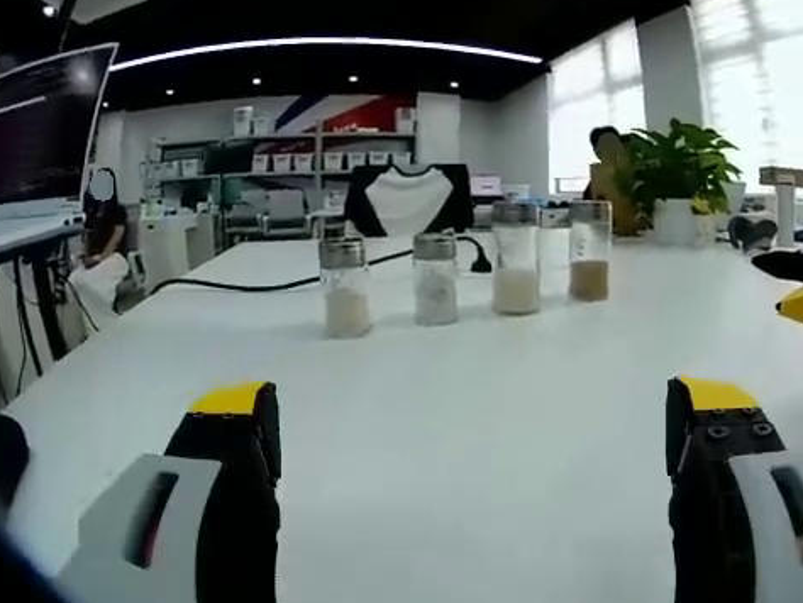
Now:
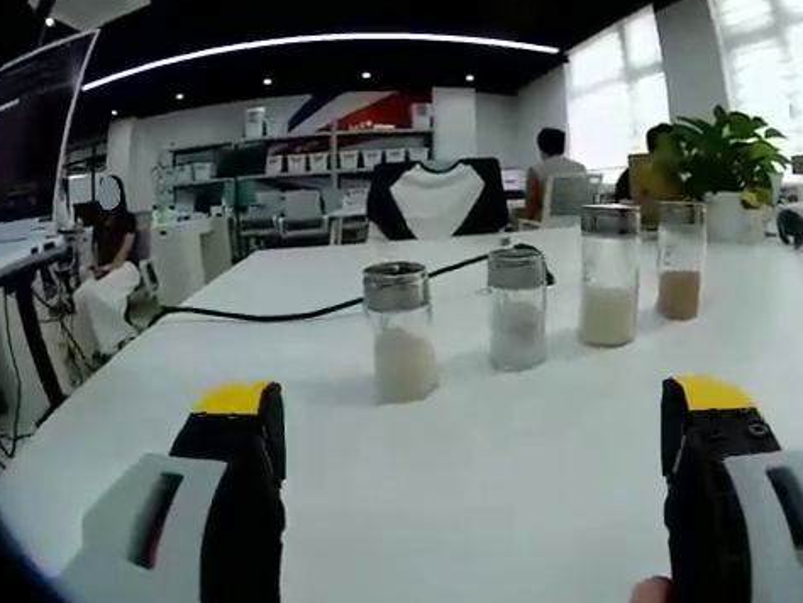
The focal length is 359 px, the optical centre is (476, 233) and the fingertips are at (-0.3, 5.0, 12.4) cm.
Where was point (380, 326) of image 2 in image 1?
[331, 284]
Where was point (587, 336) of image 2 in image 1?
[499, 306]
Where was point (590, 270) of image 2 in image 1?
[502, 253]
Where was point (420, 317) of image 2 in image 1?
[360, 276]
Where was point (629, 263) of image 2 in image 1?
[532, 248]
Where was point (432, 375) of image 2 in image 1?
[368, 322]
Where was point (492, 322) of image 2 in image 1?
[417, 290]
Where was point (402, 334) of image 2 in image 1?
[348, 292]
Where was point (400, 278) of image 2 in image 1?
[345, 245]
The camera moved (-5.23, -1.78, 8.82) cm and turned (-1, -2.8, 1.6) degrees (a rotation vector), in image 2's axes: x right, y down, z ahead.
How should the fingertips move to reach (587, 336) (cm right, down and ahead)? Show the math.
Match in image 1: (499, 306)
Lens distortion: too large to triangulate
Depth by eye ≈ 29.5 cm
Right of the camera ≈ 9.7 cm
Down from the camera ≈ 9.0 cm
From the fingertips = (right, down, depth) - fingertips = (9.7, 9.0, 29.5) - (-0.3, 5.0, 12.4) = (10.0, 4.0, 17.1) cm
Between the fingers? no
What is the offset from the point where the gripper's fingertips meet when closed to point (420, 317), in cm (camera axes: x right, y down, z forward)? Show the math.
Match in image 1: (360, 276)
Lens distortion: small
Without the rotation = (360, 276) rotated by (1, 2.8, -1.6) degrees = (380, 272)
Disparity in y = 272 - 317 = -45 px
Pixels from centre = 272 - 233 = 39 px
Depth = (focal length * move down - pixels from centre * move ahead) / disparity = (359 * (-1.78) - 39 * 8.82) / (-45) = (-639.02 - 343.98) / (-45) = -983 / (-45) = 21.8 cm
Right of the camera = (x - centre x) * depth / focal length = (420 - 476) * 21.8 / 359 = -3.4 cm
Down from the camera = (y - centre y) * depth / focal length = (317 - 233) * 21.8 / 359 = 5.1 cm
From the fingertips = (right, down, depth) - fingertips = (-3.4, 5.1, 21.8) - (-0.3, 5.0, 12.4) = (-3.1, 0.1, 9.4) cm
Between the fingers? no
